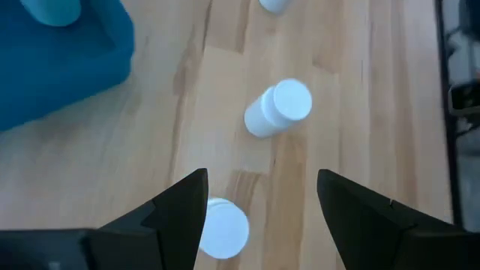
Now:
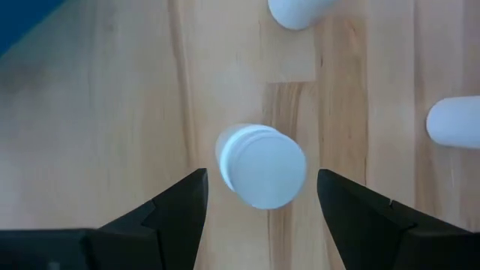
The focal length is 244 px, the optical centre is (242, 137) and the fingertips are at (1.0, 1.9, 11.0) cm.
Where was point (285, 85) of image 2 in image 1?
[246, 173]
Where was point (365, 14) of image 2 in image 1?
[307, 135]
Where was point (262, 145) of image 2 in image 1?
[222, 212]
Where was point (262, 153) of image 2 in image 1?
[221, 217]
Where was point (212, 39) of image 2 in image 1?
[202, 133]
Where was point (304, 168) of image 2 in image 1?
[246, 232]
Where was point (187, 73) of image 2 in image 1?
[179, 151]
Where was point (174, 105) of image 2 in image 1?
[163, 172]
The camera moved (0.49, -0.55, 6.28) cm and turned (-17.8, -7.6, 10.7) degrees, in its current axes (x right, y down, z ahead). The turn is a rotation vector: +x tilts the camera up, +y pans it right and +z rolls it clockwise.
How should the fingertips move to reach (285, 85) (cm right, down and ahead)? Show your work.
Same point in image 1: (246, 173)
Lens distortion: small
Corrected for the turn = (246, 173) rotated by (17.8, 7.6, -10.7) degrees = (278, 92)
Shift in x = 278 - 285 = -7 px, too small to triangulate
Depth by eye ≈ 17.9 cm
Right of the camera = (x - centre x) * depth / focal length = (285 - 242) * 17.9 / 244 = 3.2 cm
Down from the camera = (y - centre y) * depth / focal length = (85 - 137) * 17.9 / 244 = -3.8 cm
From the fingertips = (right, down, depth) - fingertips = (3.2, -3.8, 17.9) - (1.0, 1.9, 11.0) = (2.2, -5.7, 6.9) cm
Would the fingertips close on that exact spot? no
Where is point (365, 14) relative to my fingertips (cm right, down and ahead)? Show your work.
Same point in image 1: (307, 135)
Lens distortion: small
Corrected for the turn = (307, 135) rotated by (17.8, 7.6, -10.7) degrees = (339, 38)
Shift in x = 339 - 365 = -26 px
Pixels from centre = 339 - 242 = 97 px
Depth = (focal length * move right - pixels from centre * move ahead) / shift = (244 * 0.49 - 97 * 6.28) / (-26) = (119.56 - 609.16) / (-26) = -489.6 / (-26) = 18.8 cm
Right of the camera ≈ 9.7 cm
Down from the camera ≈ -9.6 cm
From the fingertips = (right, down, depth) - fingertips = (9.7, -9.6, 18.8) - (1.0, 1.9, 11.0) = (8.7, -11.5, 7.8) cm
Would the fingertips close on that exact spot? no
